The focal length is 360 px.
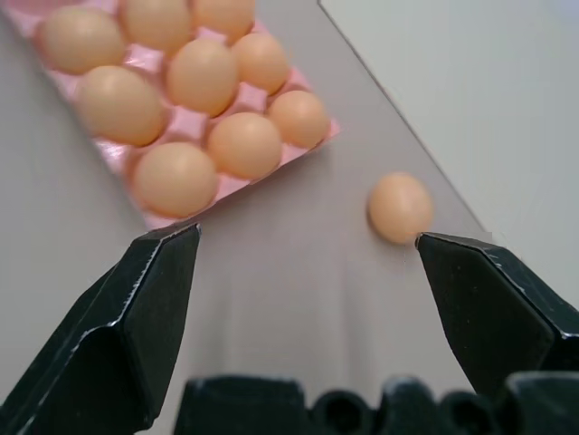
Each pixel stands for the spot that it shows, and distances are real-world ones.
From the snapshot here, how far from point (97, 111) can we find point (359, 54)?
251mm

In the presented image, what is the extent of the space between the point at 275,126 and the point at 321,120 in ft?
0.101

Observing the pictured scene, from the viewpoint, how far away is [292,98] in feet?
0.751

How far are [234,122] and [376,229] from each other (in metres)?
0.121

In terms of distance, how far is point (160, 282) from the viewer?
7.0 cm

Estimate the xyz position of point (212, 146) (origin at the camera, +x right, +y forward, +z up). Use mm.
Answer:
(-42, 205, 40)

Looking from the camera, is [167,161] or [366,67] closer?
[167,161]

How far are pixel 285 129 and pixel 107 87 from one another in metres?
0.101

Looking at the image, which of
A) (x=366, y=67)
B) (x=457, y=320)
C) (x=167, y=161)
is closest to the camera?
(x=457, y=320)

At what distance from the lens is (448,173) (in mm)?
304

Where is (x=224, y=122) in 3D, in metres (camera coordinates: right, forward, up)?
(-0.036, 0.211, 0.056)

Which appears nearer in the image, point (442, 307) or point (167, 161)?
point (442, 307)

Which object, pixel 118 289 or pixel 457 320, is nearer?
pixel 118 289

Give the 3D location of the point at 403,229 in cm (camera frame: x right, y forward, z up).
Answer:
(7.5, 22.7, -0.8)

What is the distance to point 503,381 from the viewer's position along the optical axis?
0.218 ft

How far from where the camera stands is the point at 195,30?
0.236 m

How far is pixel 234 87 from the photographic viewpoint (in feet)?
0.717

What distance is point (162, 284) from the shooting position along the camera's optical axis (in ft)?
0.232

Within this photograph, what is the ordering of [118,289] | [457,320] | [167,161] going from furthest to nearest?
1. [167,161]
2. [457,320]
3. [118,289]

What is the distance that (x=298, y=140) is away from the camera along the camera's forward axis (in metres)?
0.219

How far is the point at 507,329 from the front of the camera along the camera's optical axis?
0.066 metres

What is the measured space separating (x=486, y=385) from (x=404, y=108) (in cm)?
29.4

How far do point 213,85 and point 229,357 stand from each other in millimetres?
152
